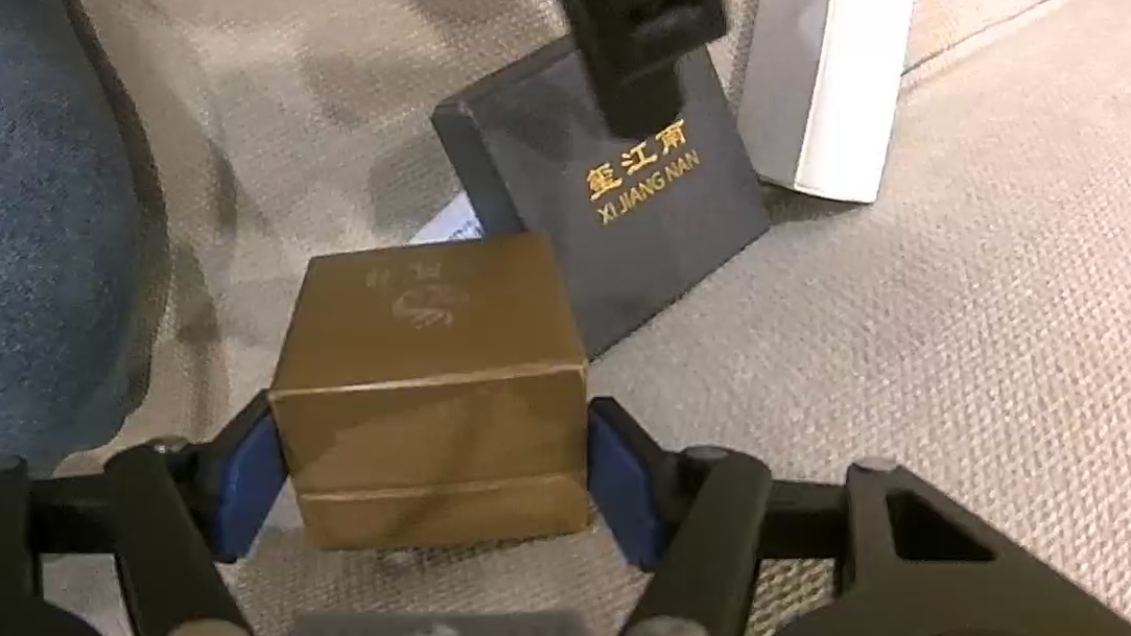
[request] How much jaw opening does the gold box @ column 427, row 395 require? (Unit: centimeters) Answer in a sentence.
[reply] The real width of the gold box @ column 427, row 395 is roughly 5.2 cm.
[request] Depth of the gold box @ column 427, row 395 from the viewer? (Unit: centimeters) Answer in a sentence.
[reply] In camera coordinates, the gold box @ column 427, row 395 has a depth of 12.5 cm.
